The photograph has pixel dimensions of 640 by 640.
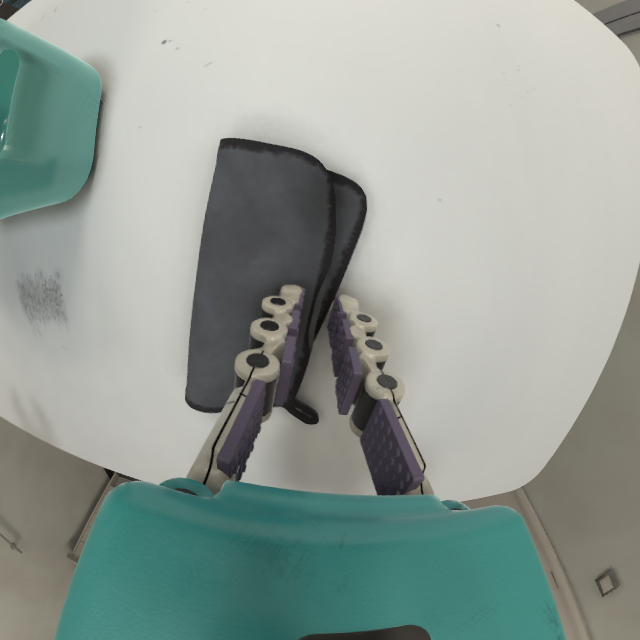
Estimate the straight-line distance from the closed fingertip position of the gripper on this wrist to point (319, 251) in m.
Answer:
0.04

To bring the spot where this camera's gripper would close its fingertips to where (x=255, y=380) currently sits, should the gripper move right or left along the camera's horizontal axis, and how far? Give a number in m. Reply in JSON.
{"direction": "left", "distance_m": 0.018}

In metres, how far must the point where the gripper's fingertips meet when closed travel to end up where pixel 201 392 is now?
0.09

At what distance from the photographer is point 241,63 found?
0.12 metres

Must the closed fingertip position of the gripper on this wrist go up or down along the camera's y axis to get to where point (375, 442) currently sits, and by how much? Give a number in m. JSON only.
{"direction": "down", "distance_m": 0.038}

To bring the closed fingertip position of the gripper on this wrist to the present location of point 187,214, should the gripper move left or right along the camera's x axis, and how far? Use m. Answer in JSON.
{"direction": "left", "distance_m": 0.082}

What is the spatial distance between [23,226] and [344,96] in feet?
0.95

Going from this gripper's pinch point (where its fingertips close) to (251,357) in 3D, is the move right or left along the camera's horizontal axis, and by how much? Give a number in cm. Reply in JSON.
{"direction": "left", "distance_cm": 2.1}

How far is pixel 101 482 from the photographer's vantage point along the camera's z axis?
1.58 m

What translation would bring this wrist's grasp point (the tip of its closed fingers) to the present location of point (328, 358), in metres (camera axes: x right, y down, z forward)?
(0.008, 0.025, 0.051)

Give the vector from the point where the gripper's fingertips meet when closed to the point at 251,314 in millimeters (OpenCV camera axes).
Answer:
(-38, -5, 14)

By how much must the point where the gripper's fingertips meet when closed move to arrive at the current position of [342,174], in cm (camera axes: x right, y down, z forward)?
(1.5, -8.7, 0.3)

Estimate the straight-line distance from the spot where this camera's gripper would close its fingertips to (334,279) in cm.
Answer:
3.7

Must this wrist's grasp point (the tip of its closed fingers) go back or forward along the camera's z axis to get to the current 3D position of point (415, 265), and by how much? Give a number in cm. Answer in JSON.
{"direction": "forward", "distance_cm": 2.5}

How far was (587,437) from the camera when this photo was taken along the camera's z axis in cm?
64.2

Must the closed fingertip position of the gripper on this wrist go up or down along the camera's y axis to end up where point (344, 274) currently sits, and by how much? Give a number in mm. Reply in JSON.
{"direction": "up", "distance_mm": 29}

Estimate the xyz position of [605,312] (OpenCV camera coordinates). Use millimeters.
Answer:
(289, -8, 188)

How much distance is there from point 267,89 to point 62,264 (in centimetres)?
20.8

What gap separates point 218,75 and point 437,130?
0.459ft

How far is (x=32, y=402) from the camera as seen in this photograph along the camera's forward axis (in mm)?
234
